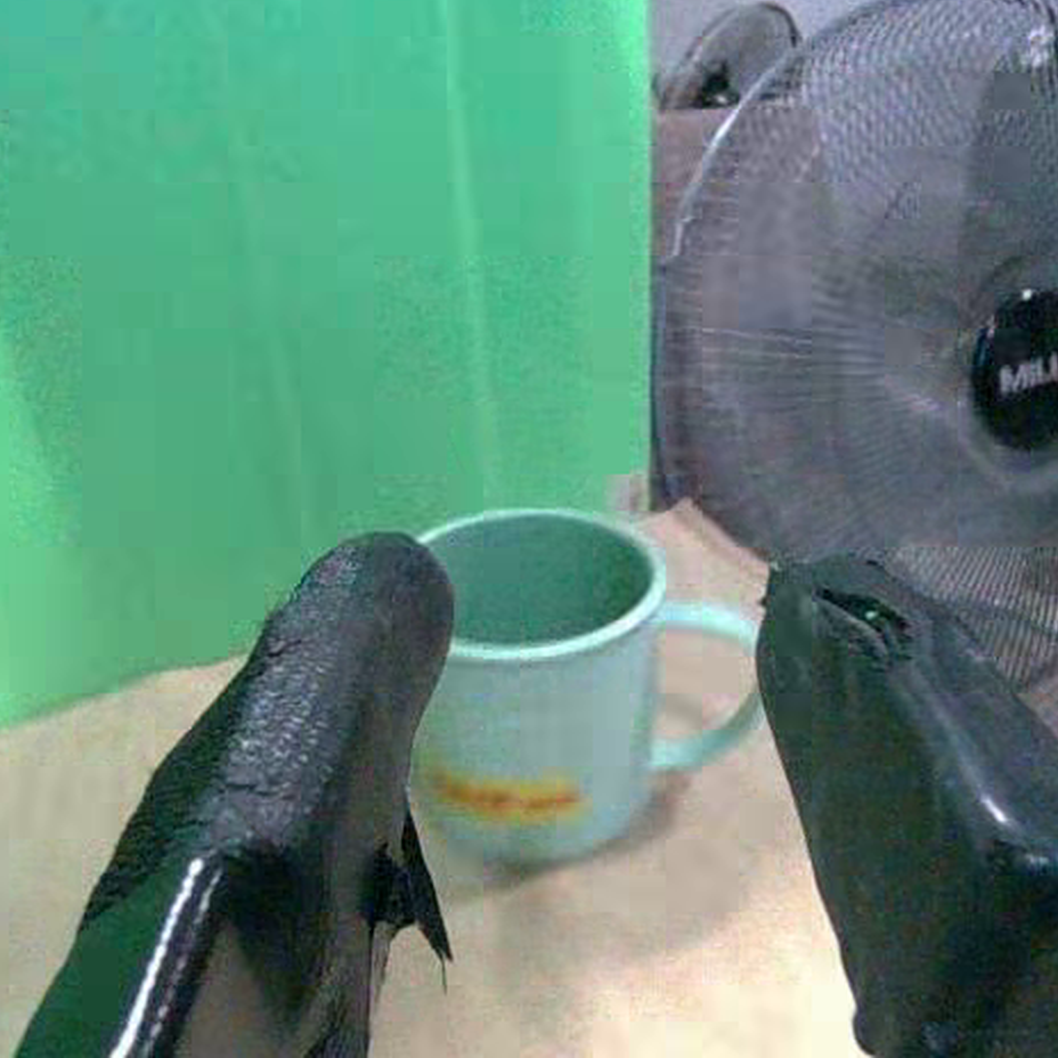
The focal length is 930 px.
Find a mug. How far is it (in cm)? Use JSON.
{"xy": [536, 755], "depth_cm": 25.1}
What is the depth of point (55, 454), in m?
0.32
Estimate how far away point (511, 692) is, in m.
0.24
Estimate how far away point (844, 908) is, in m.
0.08
